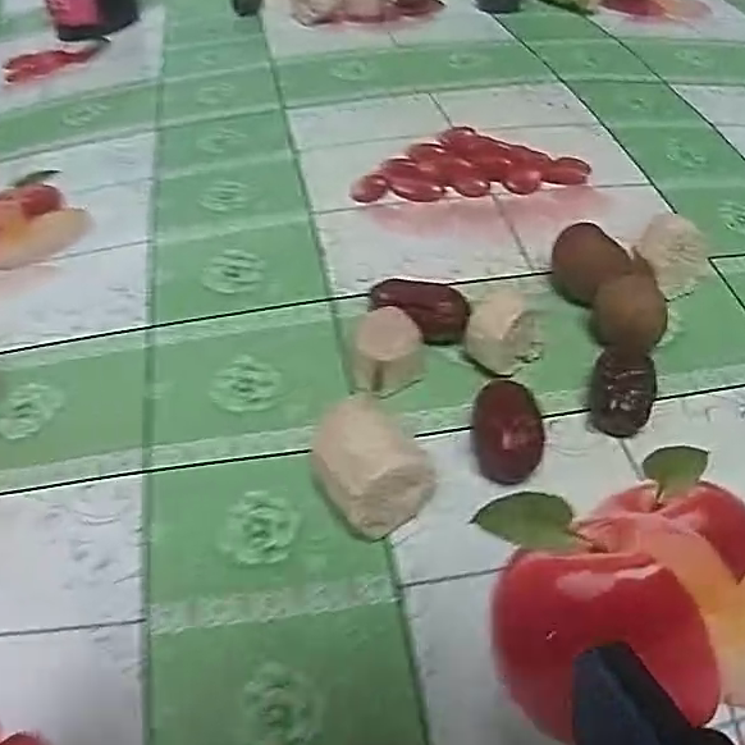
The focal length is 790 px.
How wide does the hand have to open to take the beige sugarcane chunk seen at [374, 470]? Round it.
0.03 m
How far does the beige sugarcane chunk seen at [374, 470] lie from the point of view of this shot? Round it.
0.17 m
